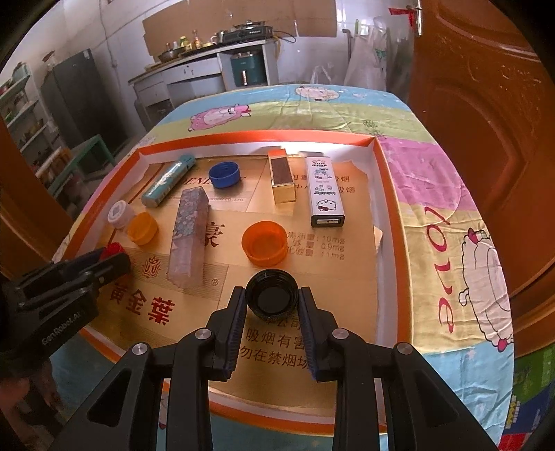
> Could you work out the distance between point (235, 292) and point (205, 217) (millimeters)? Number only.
78
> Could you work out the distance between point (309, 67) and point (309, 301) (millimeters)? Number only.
1956
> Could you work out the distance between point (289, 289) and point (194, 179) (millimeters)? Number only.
163
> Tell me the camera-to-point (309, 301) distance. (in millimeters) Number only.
104
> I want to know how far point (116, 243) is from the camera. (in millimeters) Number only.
157
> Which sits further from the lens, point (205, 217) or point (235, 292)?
point (205, 217)
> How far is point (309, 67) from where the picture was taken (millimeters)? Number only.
1368
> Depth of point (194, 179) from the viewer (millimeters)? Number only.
216
